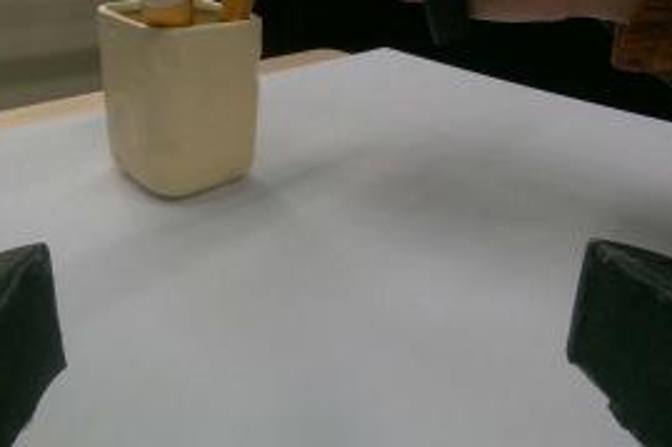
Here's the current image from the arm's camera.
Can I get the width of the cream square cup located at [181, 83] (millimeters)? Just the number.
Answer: 94
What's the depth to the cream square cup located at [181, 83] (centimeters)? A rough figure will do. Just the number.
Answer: 31
